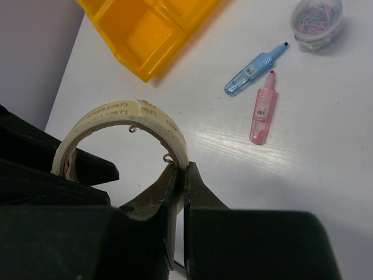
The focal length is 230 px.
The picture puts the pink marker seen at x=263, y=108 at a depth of 33.6 cm.
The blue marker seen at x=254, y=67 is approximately 2.7 cm in width.
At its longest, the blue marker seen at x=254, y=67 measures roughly 11.8 cm.
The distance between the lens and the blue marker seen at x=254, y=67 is 35.5 cm.
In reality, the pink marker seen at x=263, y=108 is 2.8 cm wide.
